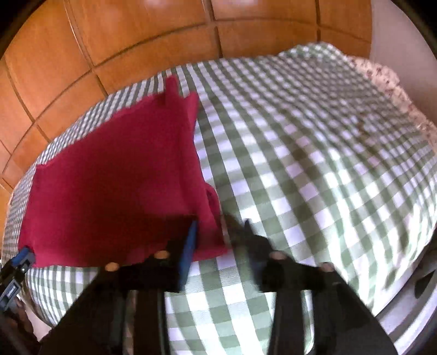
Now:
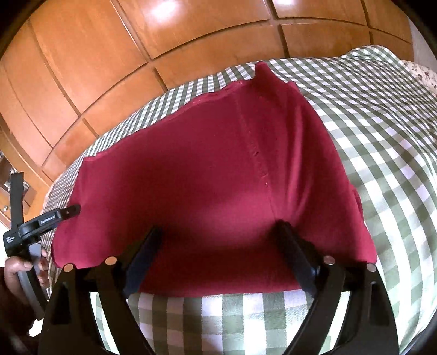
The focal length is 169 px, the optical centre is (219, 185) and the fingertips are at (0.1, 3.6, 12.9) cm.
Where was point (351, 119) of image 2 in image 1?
[246, 120]
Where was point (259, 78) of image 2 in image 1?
[165, 92]
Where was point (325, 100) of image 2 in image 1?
[227, 103]
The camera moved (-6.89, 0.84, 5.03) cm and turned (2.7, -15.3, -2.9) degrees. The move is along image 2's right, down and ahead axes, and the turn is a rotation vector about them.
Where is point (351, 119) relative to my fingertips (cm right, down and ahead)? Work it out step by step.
Same point in image 1: (246, 120)
Lens distortion: too large to triangulate
Depth ≈ 14.8 cm
Right of the camera ≈ 16.4 cm
Down from the camera ≈ -8.2 cm
Offset = (right, down, depth) − fingertips = (16.4, -8.2, 14.8) − (0.1, 3.6, 12.9) = (16.3, -11.8, 1.9) cm
Between the fingers? no
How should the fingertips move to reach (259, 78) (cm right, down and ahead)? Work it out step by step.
Same point in image 1: (165, 92)
Lens distortion: too large to triangulate
Depth ≈ 17.5 cm
Right of the camera ≈ 5.0 cm
Down from the camera ≈ -13.3 cm
Offset = (right, down, depth) − fingertips = (5.0, -13.3, 17.5) − (0.1, 3.6, 12.9) = (4.9, -16.9, 4.6) cm
Between the fingers? no
